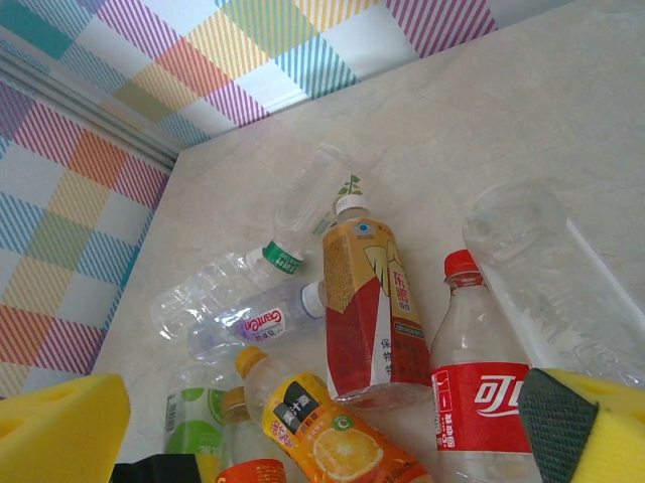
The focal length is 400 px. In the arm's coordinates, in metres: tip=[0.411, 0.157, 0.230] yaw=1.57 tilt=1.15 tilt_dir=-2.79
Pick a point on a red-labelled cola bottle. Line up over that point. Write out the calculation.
Red-labelled cola bottle: at (484, 393)
Going straight down, the gripper lands at: (518, 444)
Gap right in the picture ≈ -0.010 m
Gap up in the picture ≈ 0.025 m
Picture right, in the arm's axes = (cos(yaw), sin(yaw)) = (cos(1.57), sin(1.57)) = (0.001, 1.000)
Picture up, in the arm's axes = (-sin(yaw), cos(yaw)) = (-1.000, 0.001)
Move = gap right · picture right + gap up · picture up = -0.010 · (0.001, 1.000) + 0.025 · (-1.000, 0.001) = (-0.025, -0.010) m
Target = tip + move = (0.411, 0.157) + (-0.025, -0.010) = (0.386, 0.147) m
Distance to move = √((-0.025)² + (-0.010)²) = 0.027 m
Lined up already (within 0.02 m)? 0.027 ≥ 0.02, so no
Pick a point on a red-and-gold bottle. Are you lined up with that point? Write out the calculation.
Red-and-gold bottle: at (368, 313)
Going straight down, the gripper lands at: (518, 444)
Gap right in the picture ≈ -0.076 m
Gap up in the picture ≈ 0.088 m
Picture right, in the arm's axes = (cos(yaw), sin(yaw)) = (cos(1.57), sin(1.57)) = (0.001, 1.000)
Picture up, in the arm's axes = (-sin(yaw), cos(yaw)) = (-1.000, 0.001)
Move = gap right · picture right + gap up · picture up = -0.076 · (0.001, 1.000) + 0.088 · (-1.000, 0.001) = (-0.088, -0.076) m
Target = tip + move = (0.411, 0.157) + (-0.088, -0.076) = (0.323, 0.081) m
Distance to move = √((-0.088)² + (-0.076)²) = 0.116 m
Lined up (within 0.02 m)? 0.116 ≥ 0.02, so no
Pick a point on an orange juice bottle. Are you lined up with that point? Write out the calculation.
Orange juice bottle: at (323, 434)
Going straight down, the gripper lands at: (518, 444)
Gap right in the picture ≈ -0.126 m
Gap up in the picture ≈ 0.015 m
Picture right, in the arm's axes = (cos(yaw), sin(yaw)) = (cos(1.57), sin(1.57)) = (0.001, 1.000)
Picture up, in the arm's axes = (-sin(yaw), cos(yaw)) = (-1.000, 0.001)
Move = gap right · picture right + gap up · picture up = -0.126 · (0.001, 1.000) + 0.015 · (-1.000, 0.001) = (-0.015, -0.126) m
Target = tip + move = (0.411, 0.157) + (-0.015, -0.126) = (0.396, 0.031) m
Distance to move = √((-0.015)² + (-0.126)²) = 0.127 m
Lined up (within 0.02 m)? 0.127 ≥ 0.02, so no
